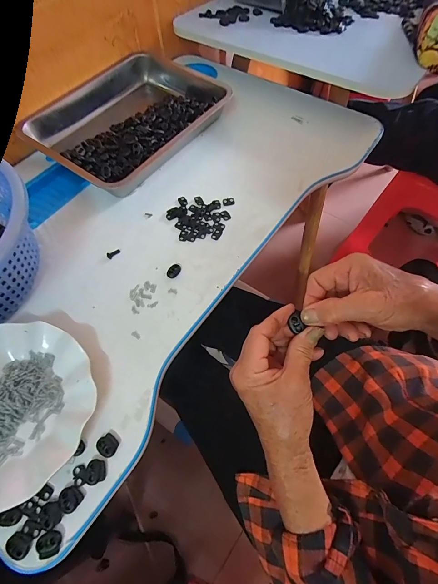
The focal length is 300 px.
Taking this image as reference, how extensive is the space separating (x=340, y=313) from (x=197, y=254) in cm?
21.9

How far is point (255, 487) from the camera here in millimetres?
376

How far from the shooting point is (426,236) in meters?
1.28

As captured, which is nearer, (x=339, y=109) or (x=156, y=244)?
(x=156, y=244)

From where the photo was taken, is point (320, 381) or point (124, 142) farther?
point (124, 142)

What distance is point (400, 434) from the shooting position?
0.33 m

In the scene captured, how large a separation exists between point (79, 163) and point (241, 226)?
266 millimetres

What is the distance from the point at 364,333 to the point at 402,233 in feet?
4.07

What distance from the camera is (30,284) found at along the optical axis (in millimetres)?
387

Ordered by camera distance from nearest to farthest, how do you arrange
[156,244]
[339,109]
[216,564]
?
1. [156,244]
2. [339,109]
3. [216,564]

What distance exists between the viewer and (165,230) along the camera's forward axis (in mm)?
445

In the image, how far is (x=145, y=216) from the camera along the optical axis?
1.505 ft

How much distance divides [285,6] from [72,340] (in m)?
0.74

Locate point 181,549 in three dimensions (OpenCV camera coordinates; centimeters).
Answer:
(-9.9, 68.7, 80.6)

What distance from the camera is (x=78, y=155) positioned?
0.47 metres

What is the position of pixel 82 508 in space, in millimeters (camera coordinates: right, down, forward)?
(-129, 205, 285)

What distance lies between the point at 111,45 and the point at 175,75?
0.404 feet

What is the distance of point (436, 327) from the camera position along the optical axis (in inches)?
11.12

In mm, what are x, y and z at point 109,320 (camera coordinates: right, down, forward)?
(-137, 36, 378)

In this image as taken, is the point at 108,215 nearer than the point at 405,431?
No

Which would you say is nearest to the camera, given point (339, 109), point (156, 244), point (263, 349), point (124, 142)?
point (263, 349)

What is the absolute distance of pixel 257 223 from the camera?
45.6 centimetres

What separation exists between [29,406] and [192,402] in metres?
0.25
